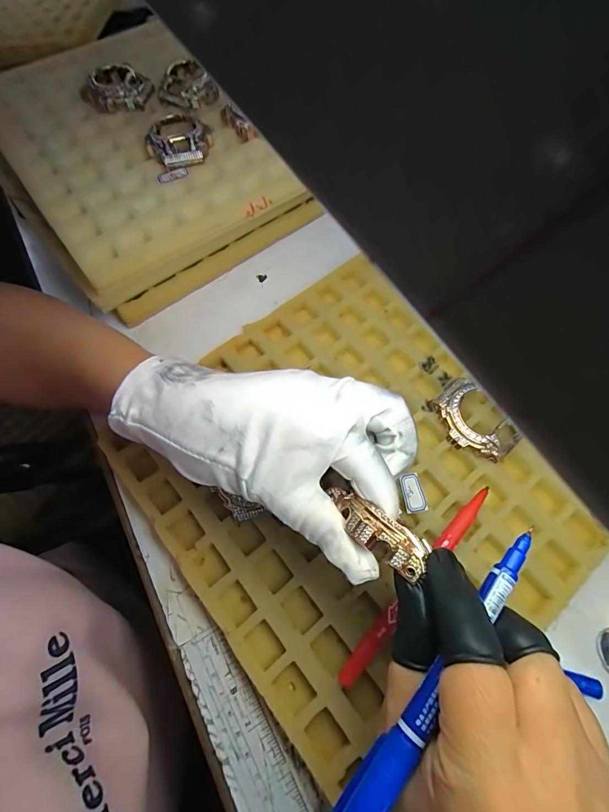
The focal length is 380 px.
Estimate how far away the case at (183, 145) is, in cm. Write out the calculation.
Opposite edges: (145, 141), (213, 141)
True size ~ 5.3 cm
Size in pixels = 213 - 145 = 68 px
Distance = focal length * true size / size in pixels = 380 * 5.3 / 68 = 29.6 cm
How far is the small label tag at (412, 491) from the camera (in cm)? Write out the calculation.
Opposite edges: (407, 473), (418, 513)
True size ~ 2.6 cm
Size in pixels = sqrt((418 - 407)**2 + (513 - 473)**2) = 41 px
Distance = focal length * true size / size in pixels = 380 * 2.6 / 41 = 24.1 cm
